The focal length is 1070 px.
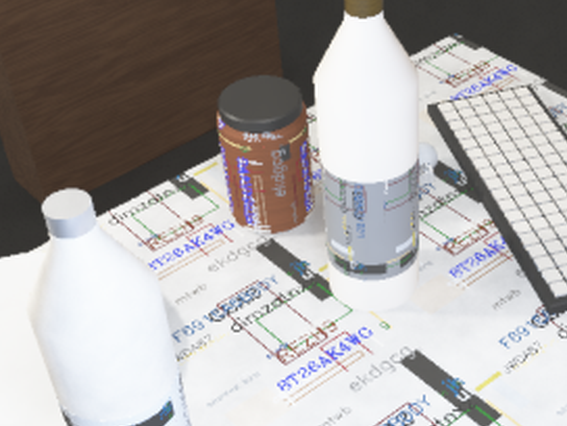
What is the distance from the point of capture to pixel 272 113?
1044mm

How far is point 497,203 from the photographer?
1.112 metres

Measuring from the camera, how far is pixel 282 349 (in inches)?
39.20

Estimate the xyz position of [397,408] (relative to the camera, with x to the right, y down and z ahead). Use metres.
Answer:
(0.100, 0.171, 0.928)

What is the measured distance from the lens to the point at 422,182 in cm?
115.2

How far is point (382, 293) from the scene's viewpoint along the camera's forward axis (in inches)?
39.77

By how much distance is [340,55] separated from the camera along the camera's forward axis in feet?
2.886

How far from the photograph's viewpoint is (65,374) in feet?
2.369

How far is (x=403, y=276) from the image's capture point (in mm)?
1008

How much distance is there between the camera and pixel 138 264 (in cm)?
72.2
